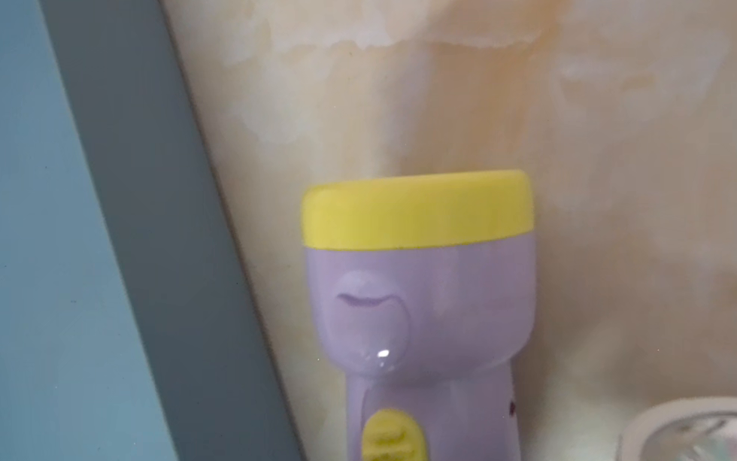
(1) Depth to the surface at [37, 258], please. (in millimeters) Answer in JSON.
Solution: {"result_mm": 204}
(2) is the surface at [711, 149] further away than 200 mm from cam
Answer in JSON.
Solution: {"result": false}
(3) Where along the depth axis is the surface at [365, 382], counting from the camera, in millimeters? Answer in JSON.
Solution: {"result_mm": 90}
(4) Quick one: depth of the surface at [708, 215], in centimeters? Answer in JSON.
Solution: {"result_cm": 9.0}
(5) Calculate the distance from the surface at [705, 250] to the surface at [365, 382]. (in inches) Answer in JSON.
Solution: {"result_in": 2.8}
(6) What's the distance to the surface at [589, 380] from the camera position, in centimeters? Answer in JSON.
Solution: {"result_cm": 10.5}
